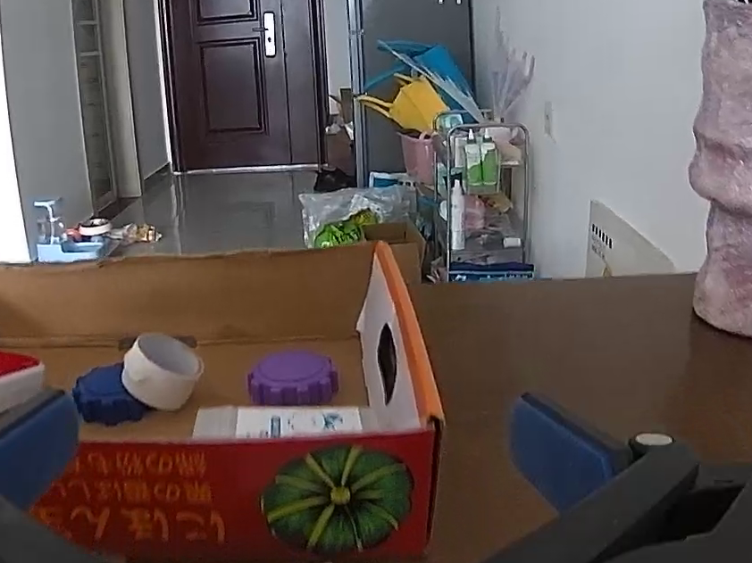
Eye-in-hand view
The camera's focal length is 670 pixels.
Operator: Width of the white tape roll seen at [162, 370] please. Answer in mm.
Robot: 45 millimetres
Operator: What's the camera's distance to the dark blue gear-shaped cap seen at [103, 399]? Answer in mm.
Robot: 371 millimetres
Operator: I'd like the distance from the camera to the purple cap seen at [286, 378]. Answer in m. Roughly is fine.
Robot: 0.38 metres
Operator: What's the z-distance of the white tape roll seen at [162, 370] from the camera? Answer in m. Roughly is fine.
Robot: 0.37 metres
